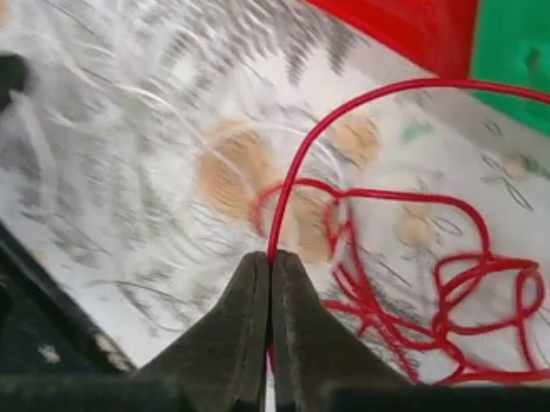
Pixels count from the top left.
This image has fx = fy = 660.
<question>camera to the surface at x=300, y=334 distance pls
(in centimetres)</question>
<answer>Maybe 9.6 centimetres.</answer>
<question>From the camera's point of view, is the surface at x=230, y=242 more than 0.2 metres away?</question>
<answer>Yes.</answer>
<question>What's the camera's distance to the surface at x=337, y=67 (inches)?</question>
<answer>About 9.4 inches from the camera.</answer>
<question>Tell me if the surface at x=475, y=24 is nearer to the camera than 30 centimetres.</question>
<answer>Yes.</answer>
